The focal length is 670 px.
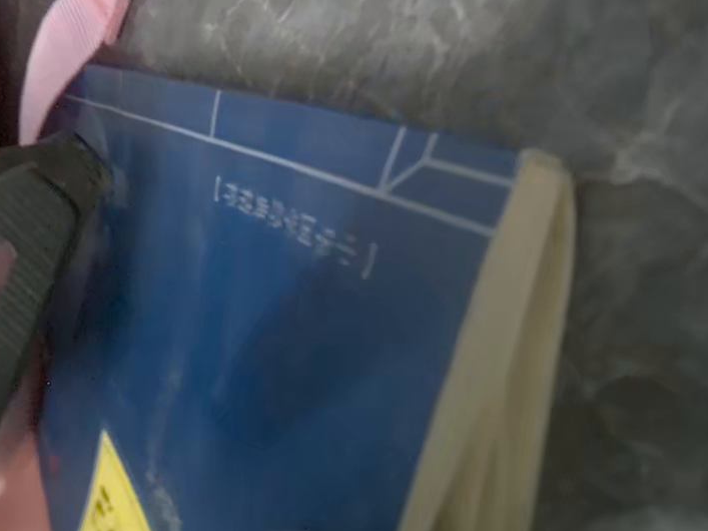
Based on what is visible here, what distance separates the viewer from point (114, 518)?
147mm

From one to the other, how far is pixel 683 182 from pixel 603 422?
0.029 m

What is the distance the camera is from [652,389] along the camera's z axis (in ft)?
0.284

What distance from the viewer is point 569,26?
85 mm

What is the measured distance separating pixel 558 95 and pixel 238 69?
72 mm

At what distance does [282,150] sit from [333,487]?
0.049m

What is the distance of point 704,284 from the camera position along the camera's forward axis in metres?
0.080

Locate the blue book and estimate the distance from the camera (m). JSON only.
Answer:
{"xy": [267, 358], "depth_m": 0.107}

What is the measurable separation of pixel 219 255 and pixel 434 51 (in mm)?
51

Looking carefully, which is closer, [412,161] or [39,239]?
[412,161]

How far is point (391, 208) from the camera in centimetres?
8.9

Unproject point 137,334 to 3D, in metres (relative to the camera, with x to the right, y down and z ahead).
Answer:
(-0.050, 0.014, 0.149)

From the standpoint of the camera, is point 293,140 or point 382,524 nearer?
point 382,524

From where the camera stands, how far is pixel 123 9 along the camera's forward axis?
170 millimetres

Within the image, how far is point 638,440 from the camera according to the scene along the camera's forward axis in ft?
0.291

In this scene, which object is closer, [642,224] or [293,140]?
[642,224]

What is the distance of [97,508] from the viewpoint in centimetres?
15.6

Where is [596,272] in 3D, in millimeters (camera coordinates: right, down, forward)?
(28, 0, 89)
